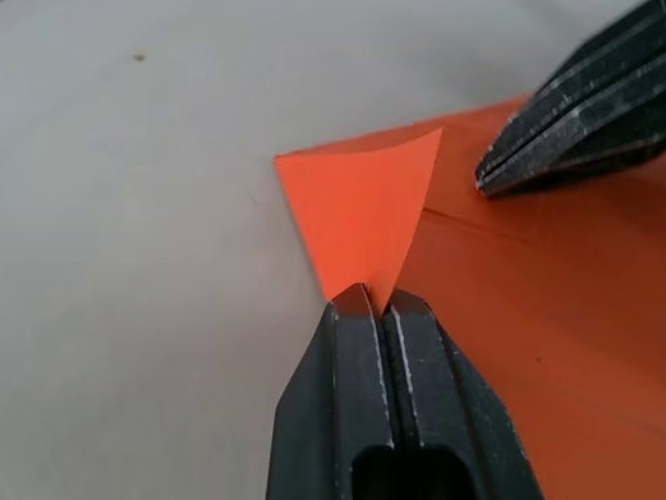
Prompt: How far would I have to move to get from pixel 50,366 to pixel 162,267 in a straight line? Give it in centimetres. No need to be exact.
Response: 3

Prompt: So how far is pixel 381,402 from pixel 138,436? Give it in centimetres. No need to be exact.
Response: 7

Prompt: How far back from pixel 50,366 is pixel 46,131 along the optical axis? Give it in centimetres. No need to be exact.
Response: 5

Prompt: What's the distance from my viewpoint to pixel 138,436? Give it in centimetres. No need to be exact.
Response: 11

Prompt: From the camera, how far is pixel 162,267? Give it in centimetres. No need to be exact.
Response: 13

Prompt: the camera and pixel 356,348 more than 5 centimetres apart? True or false?
Response: true

